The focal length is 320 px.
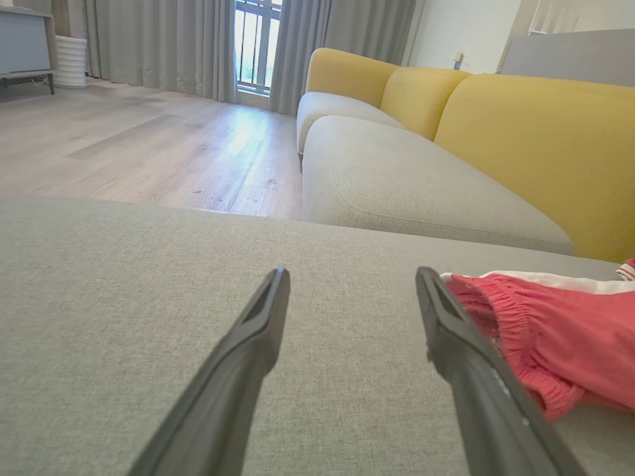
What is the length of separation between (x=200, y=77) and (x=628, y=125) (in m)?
3.546

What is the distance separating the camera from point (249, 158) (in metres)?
1.846

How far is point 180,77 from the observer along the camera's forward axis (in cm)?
334.5

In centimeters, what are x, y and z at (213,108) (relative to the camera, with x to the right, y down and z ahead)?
(-90.7, -114.3, 299.8)

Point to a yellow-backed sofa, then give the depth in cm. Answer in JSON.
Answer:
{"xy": [589, 145], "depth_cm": 70.0}

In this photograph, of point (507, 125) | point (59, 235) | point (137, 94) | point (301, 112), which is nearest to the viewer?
point (59, 235)

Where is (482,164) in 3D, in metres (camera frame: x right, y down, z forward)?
(0.594, -0.265, 1.121)

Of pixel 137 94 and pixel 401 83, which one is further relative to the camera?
pixel 137 94

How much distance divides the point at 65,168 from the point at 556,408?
162.9 centimetres

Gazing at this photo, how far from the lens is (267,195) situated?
1.439 m

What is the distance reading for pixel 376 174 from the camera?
70.0 centimetres

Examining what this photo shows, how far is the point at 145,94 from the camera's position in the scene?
9.663 feet

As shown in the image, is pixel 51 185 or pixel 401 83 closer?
pixel 51 185

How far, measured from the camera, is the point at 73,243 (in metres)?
0.283

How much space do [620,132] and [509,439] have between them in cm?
89.2

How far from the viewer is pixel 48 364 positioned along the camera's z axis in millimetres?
176

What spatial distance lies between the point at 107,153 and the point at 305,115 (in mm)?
958

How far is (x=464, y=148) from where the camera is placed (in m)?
1.268
